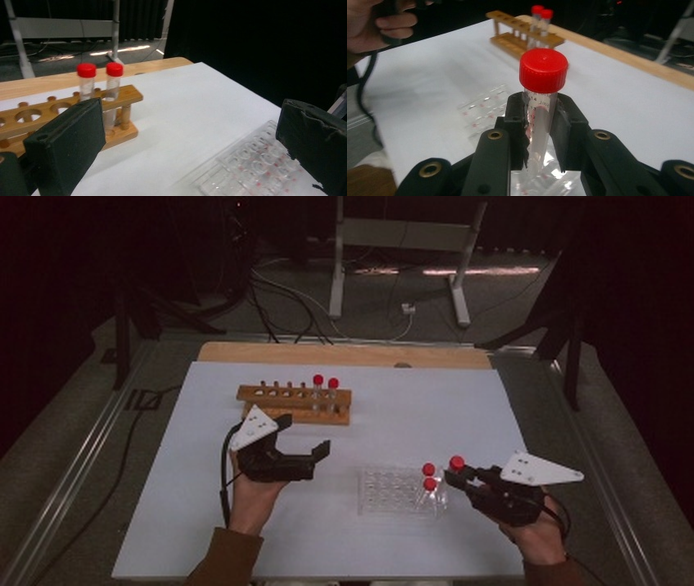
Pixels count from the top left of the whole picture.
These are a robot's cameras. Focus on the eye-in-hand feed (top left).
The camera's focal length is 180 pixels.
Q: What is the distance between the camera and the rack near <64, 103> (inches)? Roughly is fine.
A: That's 9in.
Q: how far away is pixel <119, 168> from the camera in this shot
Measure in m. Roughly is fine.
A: Approximately 0.25m.
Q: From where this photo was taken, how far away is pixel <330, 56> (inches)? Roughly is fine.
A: 30in or so.
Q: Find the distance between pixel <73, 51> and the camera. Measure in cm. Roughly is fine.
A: Its depth is about 183cm.
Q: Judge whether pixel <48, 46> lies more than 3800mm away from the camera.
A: No
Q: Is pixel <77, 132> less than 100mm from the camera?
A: Yes
